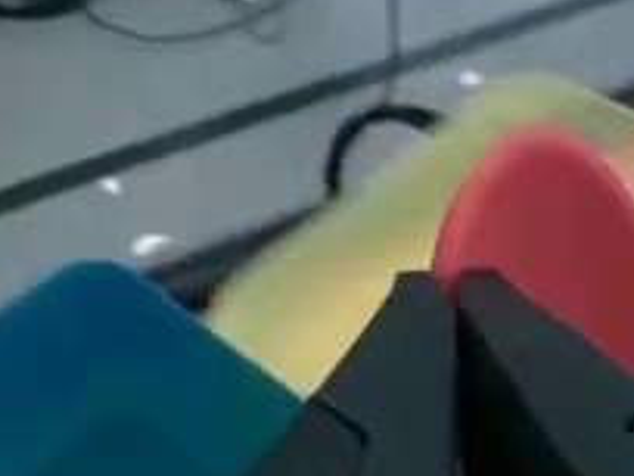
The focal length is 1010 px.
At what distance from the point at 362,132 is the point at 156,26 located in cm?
66.4

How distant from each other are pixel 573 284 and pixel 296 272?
230 mm

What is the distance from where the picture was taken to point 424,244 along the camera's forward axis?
0.416m

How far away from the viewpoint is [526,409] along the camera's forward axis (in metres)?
0.076

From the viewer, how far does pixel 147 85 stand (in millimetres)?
2060

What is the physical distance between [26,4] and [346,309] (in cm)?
211.5

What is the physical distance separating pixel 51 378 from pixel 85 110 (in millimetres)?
1751

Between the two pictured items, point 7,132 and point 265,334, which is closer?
point 265,334

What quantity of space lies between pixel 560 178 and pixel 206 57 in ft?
6.730

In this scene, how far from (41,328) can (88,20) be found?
2034 millimetres

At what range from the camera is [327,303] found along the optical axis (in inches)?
14.80

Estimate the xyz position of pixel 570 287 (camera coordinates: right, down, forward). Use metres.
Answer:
(0.032, 0.006, 0.127)

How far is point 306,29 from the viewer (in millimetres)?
2175

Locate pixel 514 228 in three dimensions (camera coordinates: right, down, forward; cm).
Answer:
(2.4, -0.1, 12.1)

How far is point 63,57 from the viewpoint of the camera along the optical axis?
2153 mm

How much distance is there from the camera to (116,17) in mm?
2258

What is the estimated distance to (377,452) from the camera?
6.8cm

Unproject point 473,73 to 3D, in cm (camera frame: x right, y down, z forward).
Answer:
(31.9, -33.8, 202.0)

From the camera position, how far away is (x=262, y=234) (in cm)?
42.9
